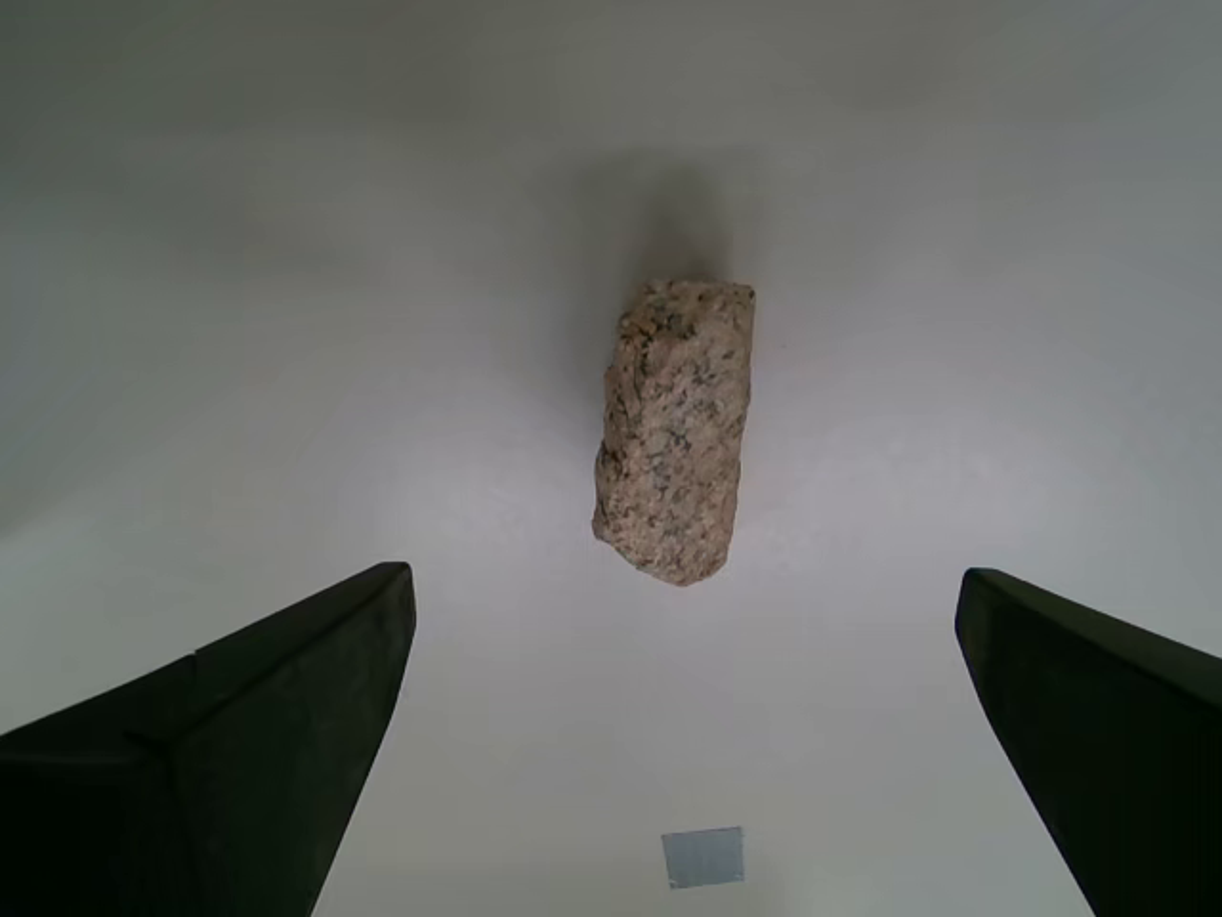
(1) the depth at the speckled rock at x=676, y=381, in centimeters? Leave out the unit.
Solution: 11.8
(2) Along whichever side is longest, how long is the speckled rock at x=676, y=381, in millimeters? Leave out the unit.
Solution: 56
